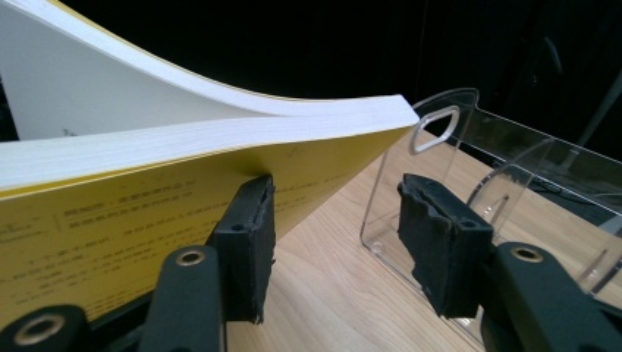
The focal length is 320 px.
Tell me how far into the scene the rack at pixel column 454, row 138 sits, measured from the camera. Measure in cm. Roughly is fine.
34
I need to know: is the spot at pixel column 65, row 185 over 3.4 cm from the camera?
yep
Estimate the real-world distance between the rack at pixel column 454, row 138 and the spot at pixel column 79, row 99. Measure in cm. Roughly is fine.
32
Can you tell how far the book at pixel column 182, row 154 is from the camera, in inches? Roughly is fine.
4
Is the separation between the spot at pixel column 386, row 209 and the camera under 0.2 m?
nope
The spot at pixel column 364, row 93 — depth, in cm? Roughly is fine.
155
